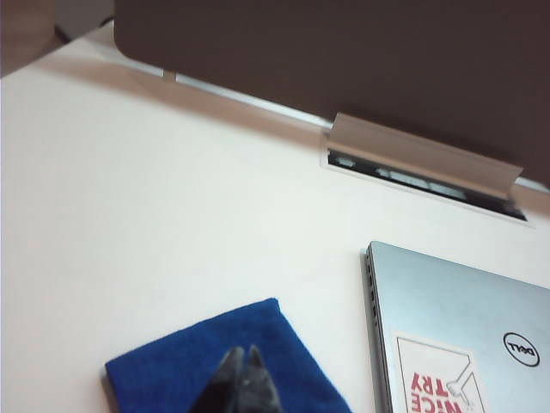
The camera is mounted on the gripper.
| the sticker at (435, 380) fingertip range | 32.6 cm |
